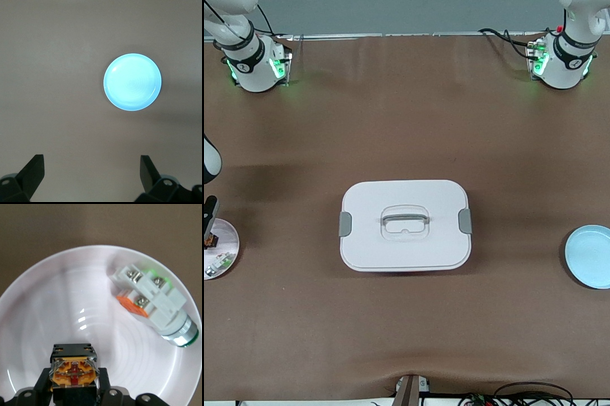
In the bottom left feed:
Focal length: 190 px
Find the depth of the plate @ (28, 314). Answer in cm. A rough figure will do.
Approximately 14 cm.
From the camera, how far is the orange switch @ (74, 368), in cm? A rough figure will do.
About 14 cm.
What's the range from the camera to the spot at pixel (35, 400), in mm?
About 106 mm.
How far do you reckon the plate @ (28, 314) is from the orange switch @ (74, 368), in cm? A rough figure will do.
Roughly 6 cm in a straight line.
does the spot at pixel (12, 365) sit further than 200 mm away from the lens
no
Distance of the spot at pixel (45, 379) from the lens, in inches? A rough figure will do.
Roughly 5 in.
